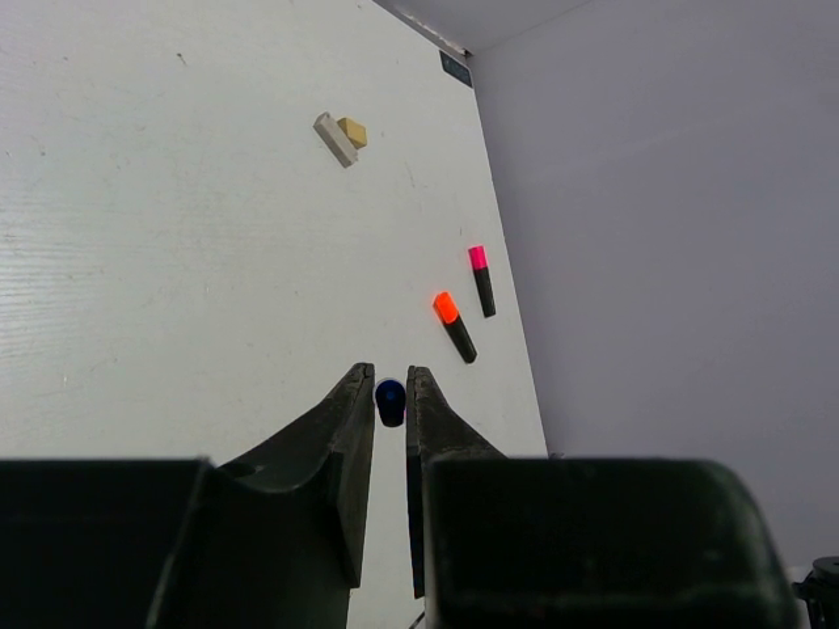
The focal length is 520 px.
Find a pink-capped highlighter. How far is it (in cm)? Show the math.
Pixel: (476, 254)
Edges: (476, 247), (489, 316)
Span in the image = √((489 − 476)² + (316 − 247)²) = 70 px
Real span ≈ 10.4 cm
Distance from the camera = focal length × real span / span in the image = 520 × 10.4 / 70 = 77.3 cm
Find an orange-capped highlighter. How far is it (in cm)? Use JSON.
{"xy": [443, 304], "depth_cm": 64.3}
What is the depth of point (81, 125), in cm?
31.6
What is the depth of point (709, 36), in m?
0.740
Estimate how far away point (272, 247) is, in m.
0.434
